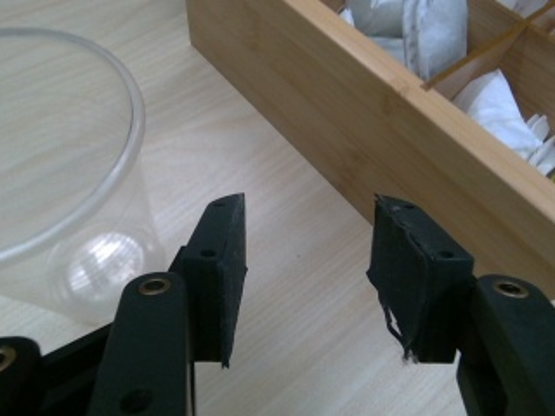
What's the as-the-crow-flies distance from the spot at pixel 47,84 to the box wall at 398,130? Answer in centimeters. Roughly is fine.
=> about 12 cm
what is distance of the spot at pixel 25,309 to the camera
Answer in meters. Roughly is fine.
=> about 0.16 m
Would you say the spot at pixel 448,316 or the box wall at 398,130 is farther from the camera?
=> the box wall at 398,130
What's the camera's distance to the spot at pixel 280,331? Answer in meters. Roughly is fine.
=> about 0.16 m
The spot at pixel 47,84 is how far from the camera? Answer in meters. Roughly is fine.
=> about 0.11 m
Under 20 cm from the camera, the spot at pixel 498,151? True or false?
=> true
